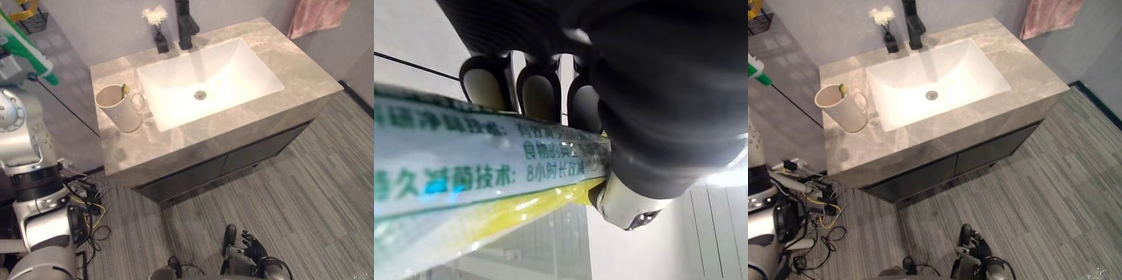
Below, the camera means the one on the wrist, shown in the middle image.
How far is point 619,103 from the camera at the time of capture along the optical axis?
6.2 centimetres

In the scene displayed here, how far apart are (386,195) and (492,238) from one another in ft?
0.100

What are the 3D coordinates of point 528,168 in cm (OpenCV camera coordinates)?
(-0.9, 0.8, 6.6)

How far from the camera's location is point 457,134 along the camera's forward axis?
0.169 ft

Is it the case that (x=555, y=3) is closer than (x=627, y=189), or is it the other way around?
(x=555, y=3)

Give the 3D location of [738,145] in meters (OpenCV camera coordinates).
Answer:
(0.051, 0.002, 0.063)

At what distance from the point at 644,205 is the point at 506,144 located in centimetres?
6.6

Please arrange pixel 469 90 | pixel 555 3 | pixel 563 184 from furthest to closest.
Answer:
pixel 469 90 → pixel 563 184 → pixel 555 3

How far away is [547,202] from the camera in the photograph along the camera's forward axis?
0.250ft

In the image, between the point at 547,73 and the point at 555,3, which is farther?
the point at 547,73

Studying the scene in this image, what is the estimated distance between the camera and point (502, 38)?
0.084 m

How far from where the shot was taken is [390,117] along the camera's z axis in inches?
1.70

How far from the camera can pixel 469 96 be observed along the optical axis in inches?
4.17

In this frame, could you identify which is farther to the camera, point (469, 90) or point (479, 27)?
point (469, 90)

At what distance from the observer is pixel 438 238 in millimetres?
52

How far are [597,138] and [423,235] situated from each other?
0.240ft

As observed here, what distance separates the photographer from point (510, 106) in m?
0.111

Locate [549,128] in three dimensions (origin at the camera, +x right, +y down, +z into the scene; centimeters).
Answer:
(-0.4, -0.4, 8.2)

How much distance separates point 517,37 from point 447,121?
46mm

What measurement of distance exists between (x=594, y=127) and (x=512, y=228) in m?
0.067

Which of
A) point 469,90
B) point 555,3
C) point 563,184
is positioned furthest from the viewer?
point 469,90

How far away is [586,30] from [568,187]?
2.03 inches

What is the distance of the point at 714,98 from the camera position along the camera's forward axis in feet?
0.169
